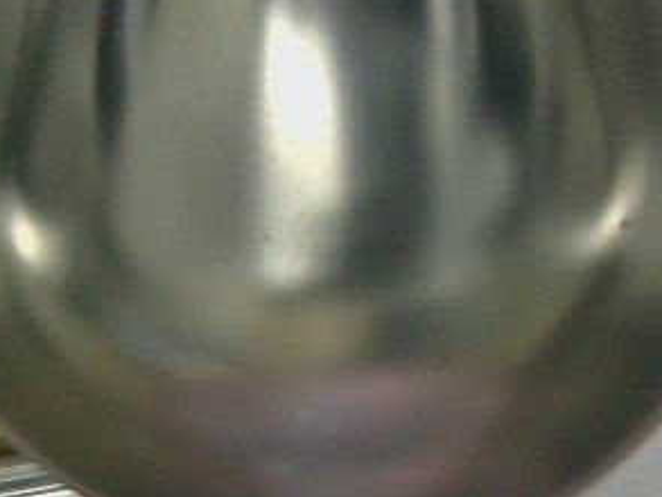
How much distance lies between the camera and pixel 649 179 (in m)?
0.123

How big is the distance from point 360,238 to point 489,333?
18 millimetres

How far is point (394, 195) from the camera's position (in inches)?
4.27

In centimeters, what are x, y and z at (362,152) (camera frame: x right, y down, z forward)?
(0.3, -1.0, 10.8)

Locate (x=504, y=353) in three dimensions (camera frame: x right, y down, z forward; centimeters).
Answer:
(1.8, 1.1, 11.3)

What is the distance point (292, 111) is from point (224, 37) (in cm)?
1.0

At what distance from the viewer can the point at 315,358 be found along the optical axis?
0.347ft

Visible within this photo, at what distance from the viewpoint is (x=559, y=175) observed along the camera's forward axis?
0.381ft

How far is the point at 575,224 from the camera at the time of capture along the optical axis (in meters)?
0.117

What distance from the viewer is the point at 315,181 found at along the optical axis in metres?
0.107

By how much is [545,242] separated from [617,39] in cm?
2.5

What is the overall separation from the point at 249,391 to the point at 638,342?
1.82 inches

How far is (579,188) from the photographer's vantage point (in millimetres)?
117

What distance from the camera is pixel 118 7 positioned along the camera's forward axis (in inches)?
4.35

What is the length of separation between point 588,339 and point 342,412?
0.030 meters

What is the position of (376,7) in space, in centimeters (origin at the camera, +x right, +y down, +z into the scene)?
(0.4, -2.4, 10.9)

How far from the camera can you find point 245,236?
0.106 meters
